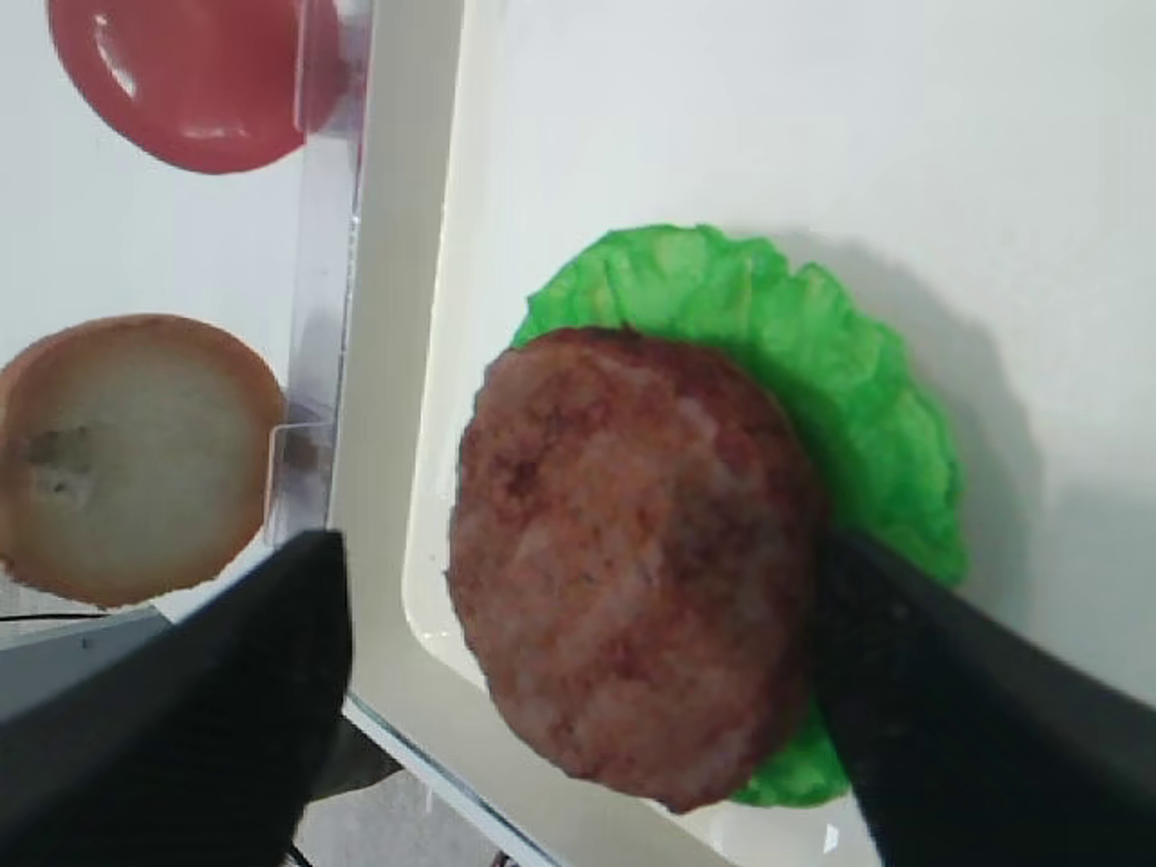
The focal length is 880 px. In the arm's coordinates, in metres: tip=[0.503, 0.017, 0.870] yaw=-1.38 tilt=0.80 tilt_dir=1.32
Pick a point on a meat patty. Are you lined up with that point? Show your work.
Meat patty: at (640, 506)
Spot straight below the gripper: (728, 543)
Gap right in the image: about -0.020 m
Gap up in the image: about 0.004 m
Image right, in the arm's axes = (cos(yaw), sin(yaw)) = (cos(-1.38), sin(-1.38)) = (0.190, -0.982)
Image up, in the arm's axes = (-sin(yaw), cos(yaw)) = (0.982, 0.190)
Move = gap right * image right + gap up * image up = -0.020 * (0.190, -0.982) + 0.004 * (0.982, 0.190) = (0.000, 0.020) m
New position = tip + move = (0.503, 0.017) + (0.000, 0.020) = (0.503, 0.037) m
Distance to move = sqrt(0.000^2 + 0.020^2) = 0.02000 m
Lined up (within 0.02 m)? 0.02000 >= 0.02, so no
